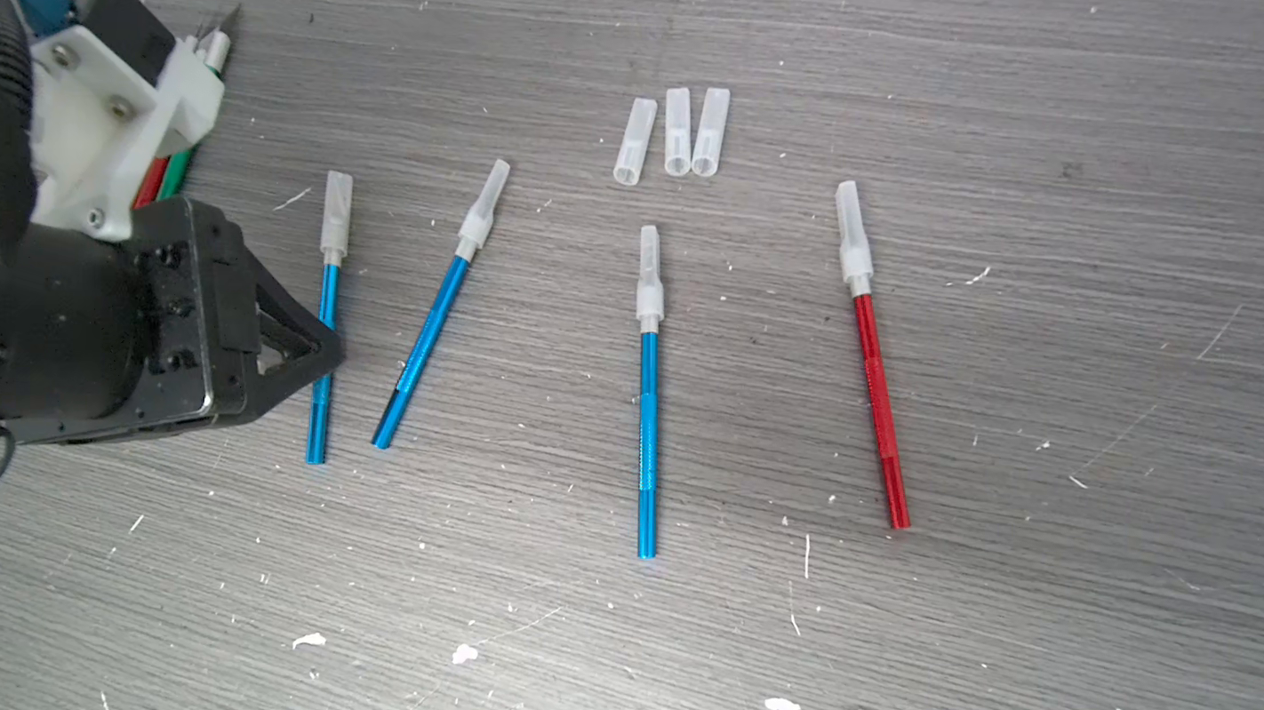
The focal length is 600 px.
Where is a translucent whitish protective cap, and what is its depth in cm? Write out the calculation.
Pixel: (644, 114)
Endpoints: (624, 185), (646, 99)
Apparent span = sqrt((646 - 624)^2 + (185 - 99)^2) = 89 px
True span ≈ 4.4 cm
Depth = focal length * true span / apparent span = 600 * 4.4 / 89 = 29.7 cm
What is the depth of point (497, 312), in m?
0.29
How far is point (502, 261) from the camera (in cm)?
30.0
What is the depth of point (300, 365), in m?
0.26
